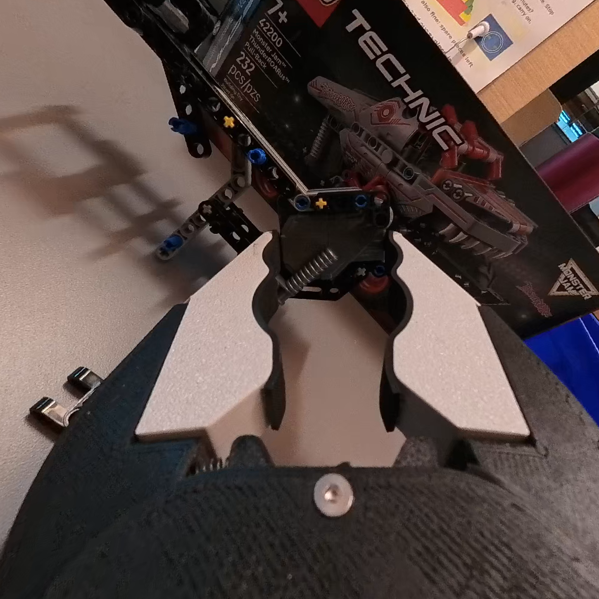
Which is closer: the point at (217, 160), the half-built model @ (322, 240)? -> half-built model @ (322, 240)
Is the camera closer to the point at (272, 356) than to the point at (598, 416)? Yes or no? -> yes
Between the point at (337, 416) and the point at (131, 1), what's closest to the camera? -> point at (131, 1)
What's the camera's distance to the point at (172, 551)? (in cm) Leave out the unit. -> 5.0
